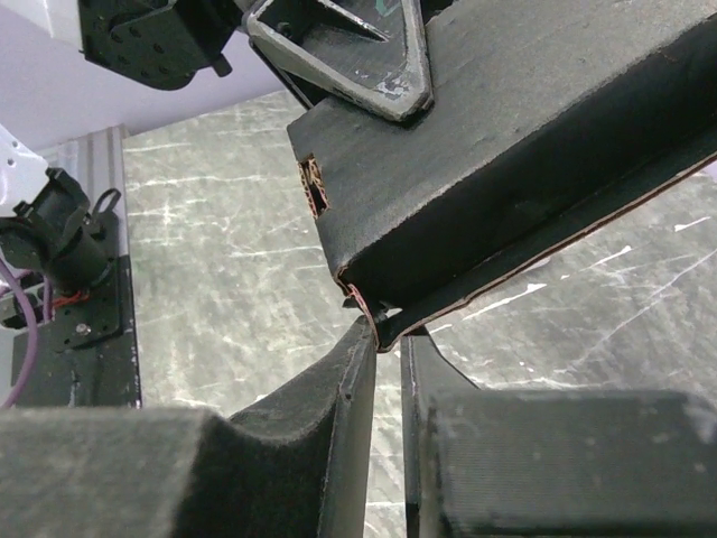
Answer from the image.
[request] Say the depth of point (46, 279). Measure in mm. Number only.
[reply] 574
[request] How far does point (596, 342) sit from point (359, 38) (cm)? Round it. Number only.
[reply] 41
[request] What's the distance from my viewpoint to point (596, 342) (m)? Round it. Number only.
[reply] 0.46
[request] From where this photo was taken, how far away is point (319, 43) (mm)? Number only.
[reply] 182
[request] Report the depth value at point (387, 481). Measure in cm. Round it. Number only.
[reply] 42
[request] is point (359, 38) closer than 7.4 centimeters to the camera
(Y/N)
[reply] N.
